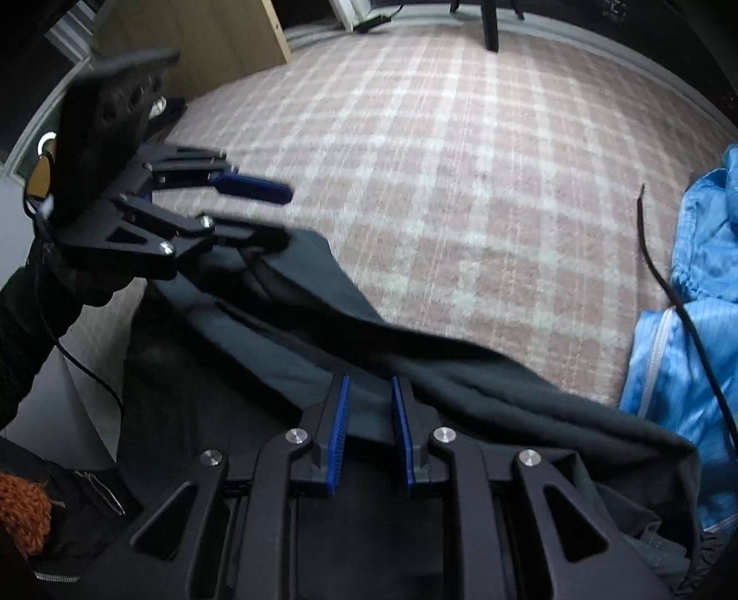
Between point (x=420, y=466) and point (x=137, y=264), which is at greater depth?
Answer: point (x=137, y=264)
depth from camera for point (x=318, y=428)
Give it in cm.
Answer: approximately 7.8cm
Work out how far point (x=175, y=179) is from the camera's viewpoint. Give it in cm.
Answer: approximately 15.2cm
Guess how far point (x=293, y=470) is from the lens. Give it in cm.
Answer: approximately 6.4cm
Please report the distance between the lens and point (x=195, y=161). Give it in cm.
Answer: approximately 16.1cm
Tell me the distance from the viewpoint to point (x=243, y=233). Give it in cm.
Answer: approximately 15.6cm
